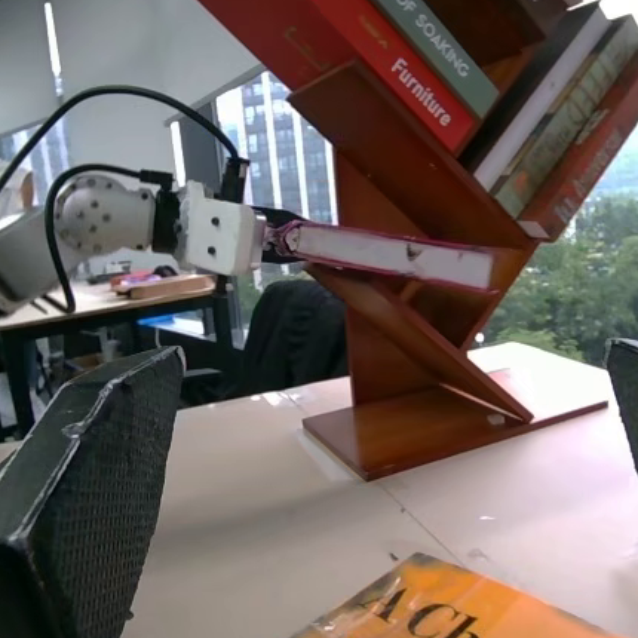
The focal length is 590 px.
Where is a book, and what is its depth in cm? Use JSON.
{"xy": [543, 220], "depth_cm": 44.8}
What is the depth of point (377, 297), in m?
0.457
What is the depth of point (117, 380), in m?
0.077
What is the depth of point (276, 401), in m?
0.670
